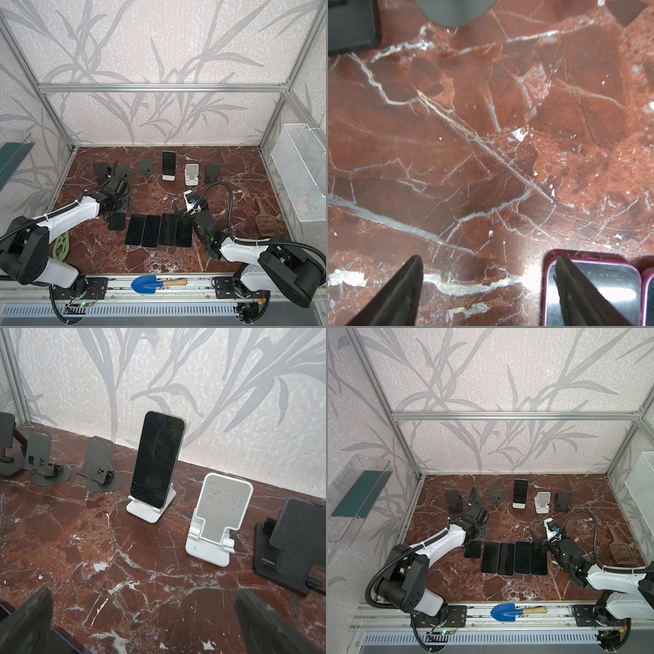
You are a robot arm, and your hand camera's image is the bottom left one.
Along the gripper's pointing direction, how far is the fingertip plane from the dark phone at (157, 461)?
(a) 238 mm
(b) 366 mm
(a)
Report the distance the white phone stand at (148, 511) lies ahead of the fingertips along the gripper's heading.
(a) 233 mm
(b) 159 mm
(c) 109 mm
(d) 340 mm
(a)
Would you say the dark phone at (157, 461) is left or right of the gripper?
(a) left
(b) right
(b)
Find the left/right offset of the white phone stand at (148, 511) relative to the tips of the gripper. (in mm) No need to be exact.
9 mm to the right
